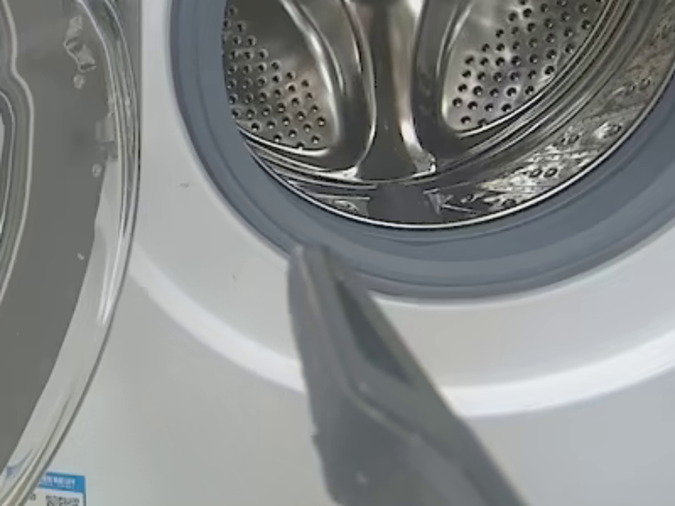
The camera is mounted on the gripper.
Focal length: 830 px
What is the distance between the camera and the spot at (x=476, y=125)? Answer in centimetres. Number only.
91.8
Say whether the spot at (x=517, y=260) sits closer to the lens than the spot at (x=493, y=102) does. Answer yes or no.
Yes.
Checking: how far is the spot at (x=431, y=64) from my camera right now? Answer in centimetres. Number only.
89.2
Depth estimate for the spot at (x=145, y=393), please. Answer in centimetres. Number only.
57.5
Please tell me the depth of the spot at (x=269, y=447) as seen from the camera. Answer in centimetres. Number only.
60.5
Work out how far the spot at (x=203, y=407) is from the camera's viewpoint. Answer in centimetres. Number only.
58.4
